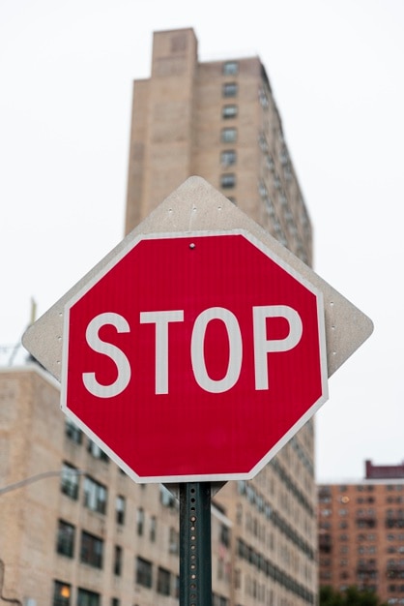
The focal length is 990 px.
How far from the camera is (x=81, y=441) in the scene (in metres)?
48.8

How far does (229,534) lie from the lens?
251 feet

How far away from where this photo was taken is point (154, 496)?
190 feet

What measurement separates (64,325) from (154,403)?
0.44 meters

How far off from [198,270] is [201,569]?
994 millimetres

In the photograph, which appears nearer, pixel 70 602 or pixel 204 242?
pixel 204 242

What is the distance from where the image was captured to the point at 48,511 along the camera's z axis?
146ft

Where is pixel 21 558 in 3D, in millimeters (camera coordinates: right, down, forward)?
(-7601, 10739, 41719)

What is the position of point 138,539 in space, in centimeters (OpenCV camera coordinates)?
(-356, 1327, 5556)

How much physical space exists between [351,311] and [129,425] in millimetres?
827

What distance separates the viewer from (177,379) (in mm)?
3215

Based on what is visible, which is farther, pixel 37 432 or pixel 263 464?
pixel 37 432

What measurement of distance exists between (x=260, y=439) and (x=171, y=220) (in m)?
0.87

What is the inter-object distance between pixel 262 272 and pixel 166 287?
0.33 meters

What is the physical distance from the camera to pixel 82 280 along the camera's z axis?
3.47 meters

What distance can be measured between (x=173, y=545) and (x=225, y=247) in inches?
2373

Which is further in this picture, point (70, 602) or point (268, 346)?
point (70, 602)

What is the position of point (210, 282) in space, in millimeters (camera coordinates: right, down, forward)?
(28, -70, 3346)

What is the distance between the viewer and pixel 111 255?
138 inches

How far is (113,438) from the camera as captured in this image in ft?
10.7

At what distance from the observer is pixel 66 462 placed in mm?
47031
